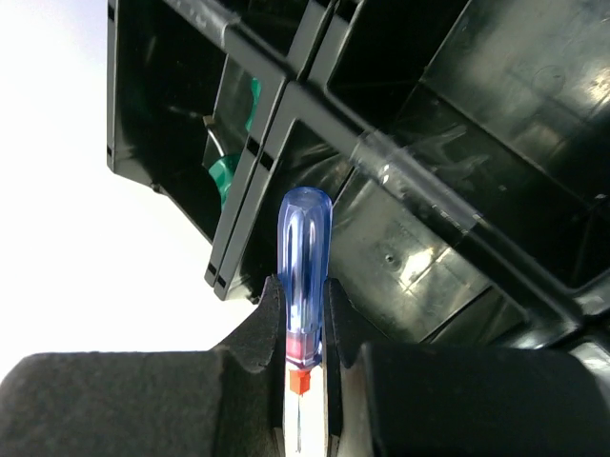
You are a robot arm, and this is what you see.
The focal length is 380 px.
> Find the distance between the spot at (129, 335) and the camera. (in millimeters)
526 mm
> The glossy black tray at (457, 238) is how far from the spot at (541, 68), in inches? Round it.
4 in
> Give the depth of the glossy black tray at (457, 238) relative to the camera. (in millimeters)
115 mm
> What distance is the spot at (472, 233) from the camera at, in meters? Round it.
0.11 m
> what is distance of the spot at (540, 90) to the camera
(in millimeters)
158 mm
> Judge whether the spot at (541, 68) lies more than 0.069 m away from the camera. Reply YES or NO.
YES
